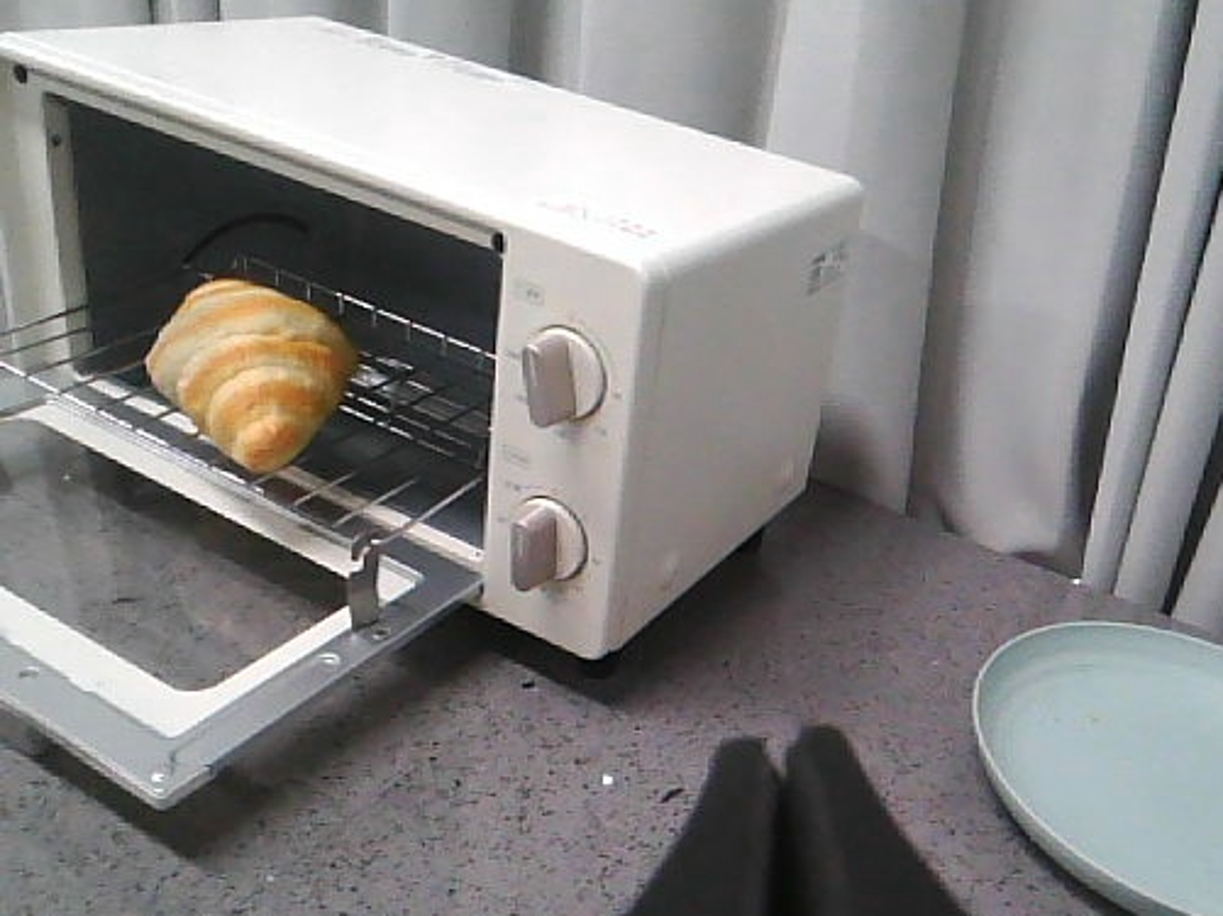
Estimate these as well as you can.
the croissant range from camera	0.507 m
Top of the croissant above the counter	0.127 m
